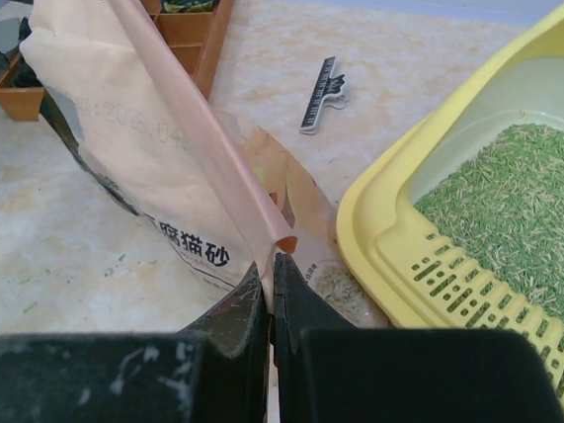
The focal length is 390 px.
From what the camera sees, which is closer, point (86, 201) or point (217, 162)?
point (217, 162)

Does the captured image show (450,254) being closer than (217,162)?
No

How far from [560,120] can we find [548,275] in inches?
8.39

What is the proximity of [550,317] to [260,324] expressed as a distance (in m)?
0.231

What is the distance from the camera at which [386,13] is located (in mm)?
611

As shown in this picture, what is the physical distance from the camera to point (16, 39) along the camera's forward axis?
1.880ft

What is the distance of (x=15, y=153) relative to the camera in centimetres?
47.5

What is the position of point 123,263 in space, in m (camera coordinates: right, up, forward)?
(-0.152, -0.050, 0.374)

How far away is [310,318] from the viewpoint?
0.085 meters

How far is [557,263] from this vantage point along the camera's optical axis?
12.36 inches

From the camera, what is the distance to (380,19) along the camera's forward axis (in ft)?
1.974

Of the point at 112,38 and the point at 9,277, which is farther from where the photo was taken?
the point at 9,277

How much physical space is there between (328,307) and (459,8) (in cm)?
66.7

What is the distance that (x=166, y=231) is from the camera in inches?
6.48

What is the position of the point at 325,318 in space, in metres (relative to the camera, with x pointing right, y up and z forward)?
(0.009, -0.023, 0.084)

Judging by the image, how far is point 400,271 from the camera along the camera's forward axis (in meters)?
0.249

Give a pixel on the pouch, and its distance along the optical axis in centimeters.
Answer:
(119, 136), 15.7 centimeters

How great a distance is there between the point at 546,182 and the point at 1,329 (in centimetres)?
53.4
